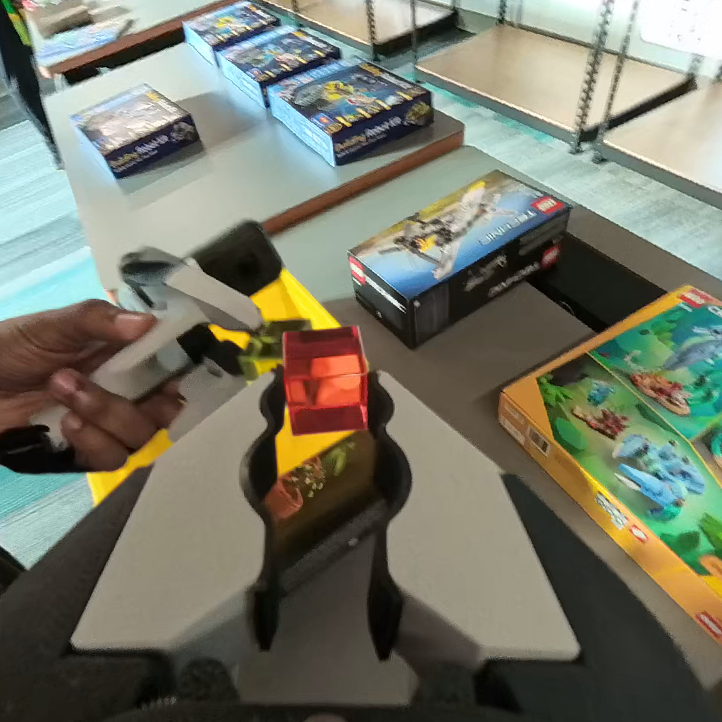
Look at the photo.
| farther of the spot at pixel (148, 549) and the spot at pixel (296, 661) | The spot at pixel (296, 661). |
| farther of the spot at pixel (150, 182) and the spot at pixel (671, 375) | The spot at pixel (150, 182). |
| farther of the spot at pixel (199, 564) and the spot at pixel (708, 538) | The spot at pixel (708, 538). |
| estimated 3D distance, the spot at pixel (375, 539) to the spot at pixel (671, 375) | 13.5 inches. |
